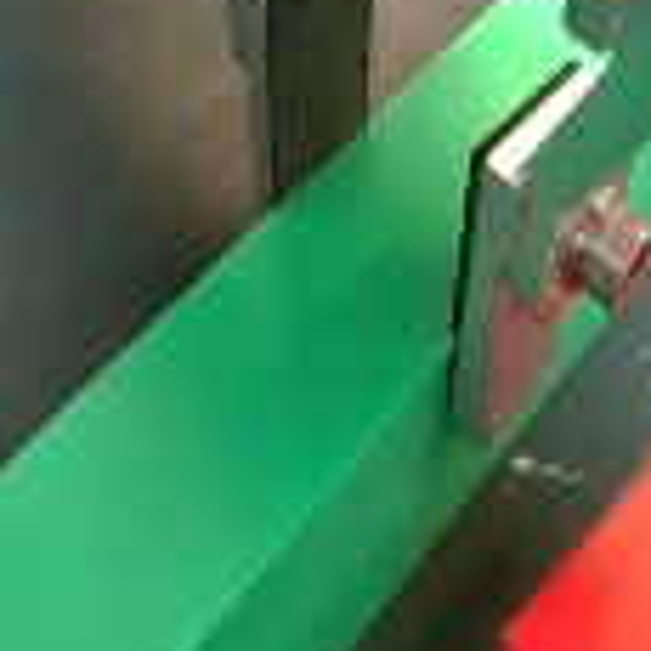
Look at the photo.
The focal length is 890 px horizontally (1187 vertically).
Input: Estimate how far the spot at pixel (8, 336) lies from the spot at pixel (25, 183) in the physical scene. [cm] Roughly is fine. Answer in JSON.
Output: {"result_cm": 2}
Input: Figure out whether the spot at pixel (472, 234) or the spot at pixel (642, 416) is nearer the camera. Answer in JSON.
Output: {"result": "spot at pixel (472, 234)"}
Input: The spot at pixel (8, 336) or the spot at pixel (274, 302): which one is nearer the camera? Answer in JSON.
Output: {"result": "spot at pixel (274, 302)"}
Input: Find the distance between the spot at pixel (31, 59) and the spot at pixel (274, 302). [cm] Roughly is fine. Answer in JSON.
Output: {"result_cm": 6}
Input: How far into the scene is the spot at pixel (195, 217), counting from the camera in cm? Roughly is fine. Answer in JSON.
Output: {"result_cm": 18}
